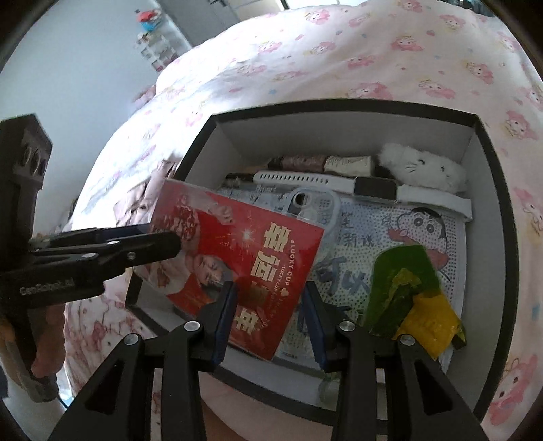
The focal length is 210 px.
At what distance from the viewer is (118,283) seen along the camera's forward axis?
32.2cm

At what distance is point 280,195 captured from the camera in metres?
0.204

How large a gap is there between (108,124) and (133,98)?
0.403m

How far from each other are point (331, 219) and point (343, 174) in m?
0.057

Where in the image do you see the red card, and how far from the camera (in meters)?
(237,257), 0.129 meters

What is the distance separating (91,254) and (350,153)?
0.243m

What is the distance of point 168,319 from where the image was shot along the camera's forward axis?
0.174m

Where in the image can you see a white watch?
(373, 188)

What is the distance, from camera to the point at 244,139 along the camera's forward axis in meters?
0.244

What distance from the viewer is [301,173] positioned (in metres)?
0.211

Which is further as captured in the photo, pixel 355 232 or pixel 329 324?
pixel 355 232

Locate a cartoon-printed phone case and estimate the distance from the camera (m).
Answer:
(417,233), 0.149 m

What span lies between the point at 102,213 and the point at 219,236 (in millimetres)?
513

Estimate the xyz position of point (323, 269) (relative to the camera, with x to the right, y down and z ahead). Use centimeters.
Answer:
(4.8, 3.3, 17.5)

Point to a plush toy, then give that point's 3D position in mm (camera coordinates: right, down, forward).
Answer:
(423,166), at (141, -60, 145)

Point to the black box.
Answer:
(492, 203)

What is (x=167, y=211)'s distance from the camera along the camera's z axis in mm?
154

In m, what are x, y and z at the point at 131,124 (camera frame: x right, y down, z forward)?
(-0.483, -0.379, 0.552)

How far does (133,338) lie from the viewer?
0.063 meters

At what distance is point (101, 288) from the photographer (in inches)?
2.94

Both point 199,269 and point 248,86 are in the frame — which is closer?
point 199,269

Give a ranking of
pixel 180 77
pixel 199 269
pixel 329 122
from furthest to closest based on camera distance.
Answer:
pixel 180 77, pixel 329 122, pixel 199 269

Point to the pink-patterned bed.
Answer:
[340,50]
